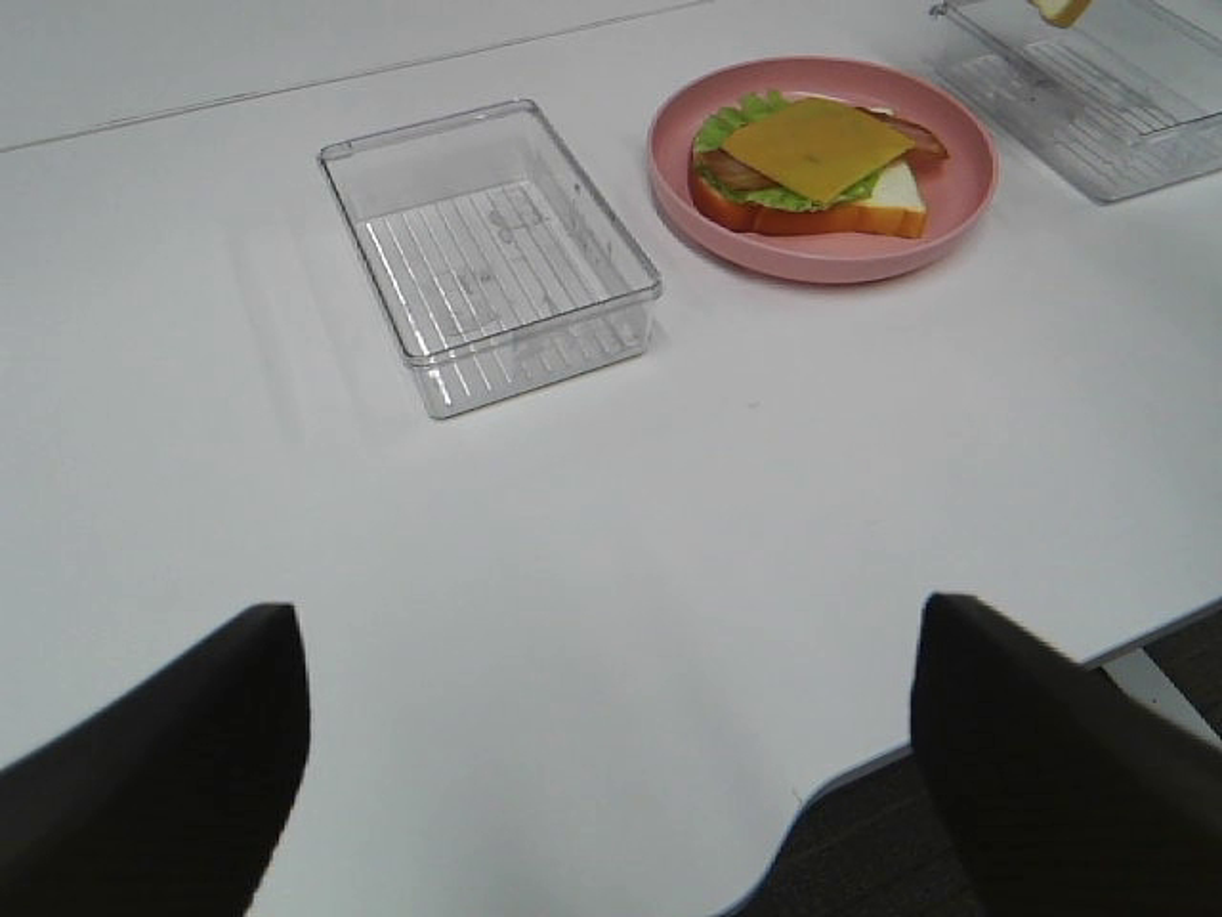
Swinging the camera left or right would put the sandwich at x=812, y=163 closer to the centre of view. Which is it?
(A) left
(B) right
(B)
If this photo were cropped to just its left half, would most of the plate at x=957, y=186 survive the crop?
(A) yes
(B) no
(B)
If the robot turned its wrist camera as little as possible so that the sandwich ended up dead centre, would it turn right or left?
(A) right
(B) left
(A)
